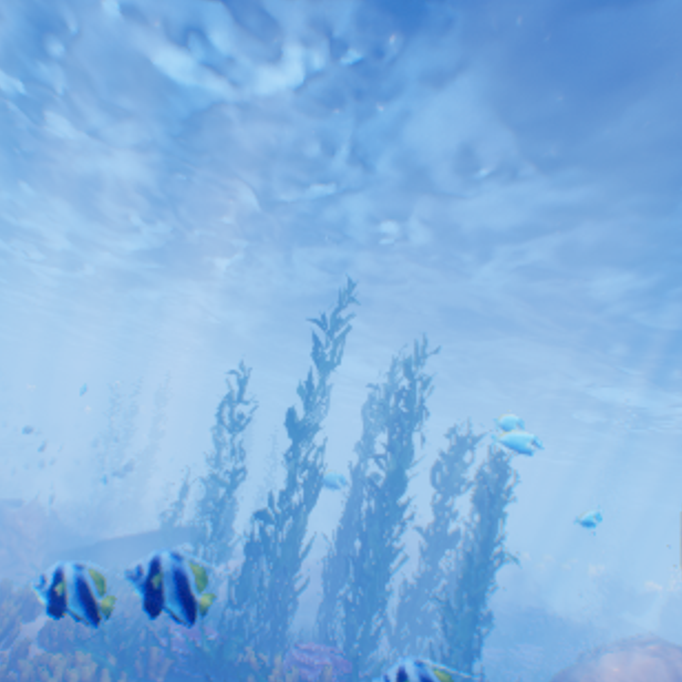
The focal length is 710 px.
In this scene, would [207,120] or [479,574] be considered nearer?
[479,574]

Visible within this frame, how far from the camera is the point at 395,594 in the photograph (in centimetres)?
2929

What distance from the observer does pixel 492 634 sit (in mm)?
24908

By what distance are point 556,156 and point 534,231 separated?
13.0ft

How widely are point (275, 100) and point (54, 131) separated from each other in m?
8.21

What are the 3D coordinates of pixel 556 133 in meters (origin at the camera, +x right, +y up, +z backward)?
(4.48, 4.26, -15.18)

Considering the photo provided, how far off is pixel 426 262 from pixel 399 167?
20.1 feet

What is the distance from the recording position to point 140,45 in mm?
15683

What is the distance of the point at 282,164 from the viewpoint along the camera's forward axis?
19.5 metres

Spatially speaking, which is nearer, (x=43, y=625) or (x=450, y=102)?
(x=43, y=625)

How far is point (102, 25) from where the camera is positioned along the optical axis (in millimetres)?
15308

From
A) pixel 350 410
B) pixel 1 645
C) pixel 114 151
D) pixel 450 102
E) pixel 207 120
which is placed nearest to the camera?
pixel 1 645

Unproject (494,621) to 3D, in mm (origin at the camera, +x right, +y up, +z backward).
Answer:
(5855, -10779, -26597)

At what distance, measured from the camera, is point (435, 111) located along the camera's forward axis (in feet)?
50.7

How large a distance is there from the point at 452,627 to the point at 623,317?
15542 millimetres

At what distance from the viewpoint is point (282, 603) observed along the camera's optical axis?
43.5 ft

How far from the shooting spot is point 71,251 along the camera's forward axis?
108ft

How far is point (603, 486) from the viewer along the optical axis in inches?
2698

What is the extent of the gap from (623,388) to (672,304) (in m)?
11.5

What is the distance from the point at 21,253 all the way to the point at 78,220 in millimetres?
9327

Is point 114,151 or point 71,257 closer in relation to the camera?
point 114,151

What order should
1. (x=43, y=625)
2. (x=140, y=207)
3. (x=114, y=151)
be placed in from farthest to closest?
(x=140, y=207)
(x=114, y=151)
(x=43, y=625)

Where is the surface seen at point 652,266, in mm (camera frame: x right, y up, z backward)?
(8630, 1987, -20087)
